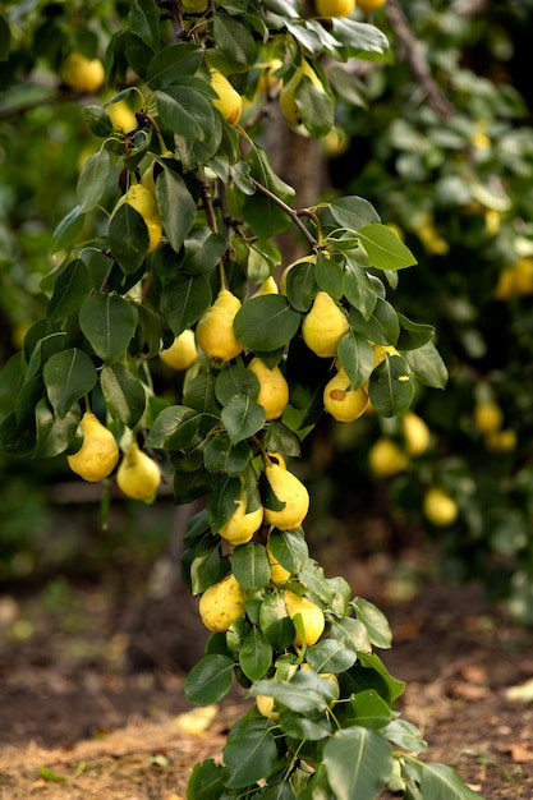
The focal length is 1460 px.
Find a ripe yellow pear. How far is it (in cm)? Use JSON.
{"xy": [286, 496], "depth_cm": 165.1}
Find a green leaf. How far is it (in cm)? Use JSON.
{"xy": [175, 207], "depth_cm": 159.3}
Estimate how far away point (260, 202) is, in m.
1.769
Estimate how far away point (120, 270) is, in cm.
168.8
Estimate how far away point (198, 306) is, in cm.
165.8
